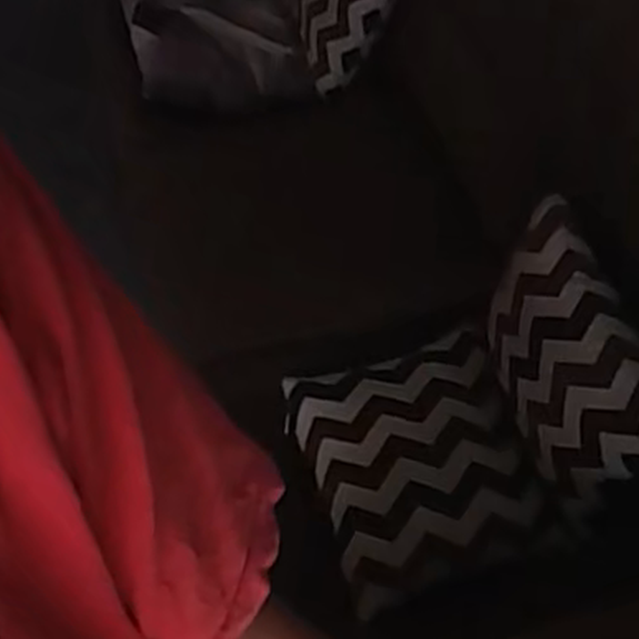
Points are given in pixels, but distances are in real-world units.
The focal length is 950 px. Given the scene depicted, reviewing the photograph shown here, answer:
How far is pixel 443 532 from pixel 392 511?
68 mm

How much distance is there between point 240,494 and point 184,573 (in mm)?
49

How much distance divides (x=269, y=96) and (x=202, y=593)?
4.835ft

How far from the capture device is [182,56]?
5.942 ft

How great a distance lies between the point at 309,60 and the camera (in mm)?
1778

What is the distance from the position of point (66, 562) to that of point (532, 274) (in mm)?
930

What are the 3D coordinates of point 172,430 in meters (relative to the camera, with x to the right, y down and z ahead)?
(-0.055, 0.042, 0.361)

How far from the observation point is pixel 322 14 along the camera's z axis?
5.625ft

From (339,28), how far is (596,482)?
97.9cm

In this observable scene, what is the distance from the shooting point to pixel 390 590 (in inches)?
45.30

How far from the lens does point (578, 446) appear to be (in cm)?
107.6

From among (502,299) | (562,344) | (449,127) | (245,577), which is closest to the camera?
(245,577)

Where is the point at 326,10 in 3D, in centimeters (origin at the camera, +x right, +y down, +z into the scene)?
(1.2, -54.8, 170.0)

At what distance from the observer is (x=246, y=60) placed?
6.060 feet

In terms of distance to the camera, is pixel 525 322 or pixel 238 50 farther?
pixel 238 50

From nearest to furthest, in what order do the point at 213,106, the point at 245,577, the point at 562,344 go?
the point at 245,577 → the point at 562,344 → the point at 213,106

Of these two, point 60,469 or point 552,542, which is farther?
point 552,542

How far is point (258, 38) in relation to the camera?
1.837 m

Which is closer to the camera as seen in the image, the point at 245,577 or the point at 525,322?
the point at 245,577

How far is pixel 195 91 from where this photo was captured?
1805 millimetres

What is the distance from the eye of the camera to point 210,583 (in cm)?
36.7

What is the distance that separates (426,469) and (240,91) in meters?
0.915

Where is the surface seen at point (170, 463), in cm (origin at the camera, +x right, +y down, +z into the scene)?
(-5.5, 5.4, 35.6)
